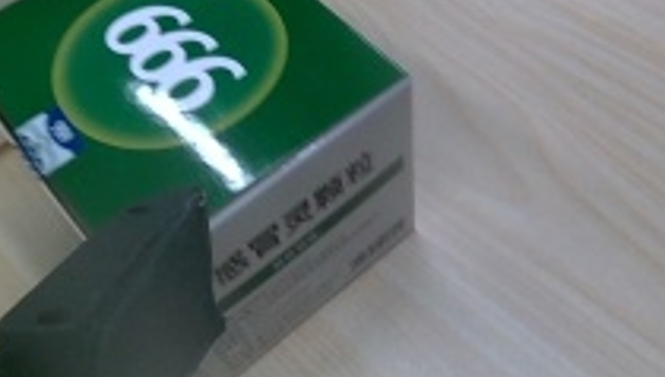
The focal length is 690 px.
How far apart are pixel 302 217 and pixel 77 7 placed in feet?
0.249

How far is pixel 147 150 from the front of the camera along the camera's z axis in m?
0.150

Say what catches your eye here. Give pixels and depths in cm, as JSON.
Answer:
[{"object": "green box", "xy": [194, 118], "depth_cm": 15.2}]

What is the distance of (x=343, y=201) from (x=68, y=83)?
0.223ft

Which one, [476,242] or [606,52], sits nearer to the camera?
[476,242]

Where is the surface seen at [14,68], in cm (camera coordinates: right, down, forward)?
(-7.2, -2.8, 16.6)

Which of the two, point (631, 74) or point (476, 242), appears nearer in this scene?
point (476, 242)

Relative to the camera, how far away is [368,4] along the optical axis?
271 millimetres

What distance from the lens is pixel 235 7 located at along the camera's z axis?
170 mm

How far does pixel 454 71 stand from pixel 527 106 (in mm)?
30

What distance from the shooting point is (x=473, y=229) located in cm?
21.6

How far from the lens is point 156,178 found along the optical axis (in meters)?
0.146

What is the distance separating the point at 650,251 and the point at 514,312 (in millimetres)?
48

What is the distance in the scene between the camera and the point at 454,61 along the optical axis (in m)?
0.251

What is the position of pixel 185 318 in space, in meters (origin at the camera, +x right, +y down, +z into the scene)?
(-0.019, 0.017, 0.092)

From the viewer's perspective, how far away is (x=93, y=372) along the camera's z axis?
0.226 ft

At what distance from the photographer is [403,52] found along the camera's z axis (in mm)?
256

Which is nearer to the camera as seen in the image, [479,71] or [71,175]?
[71,175]
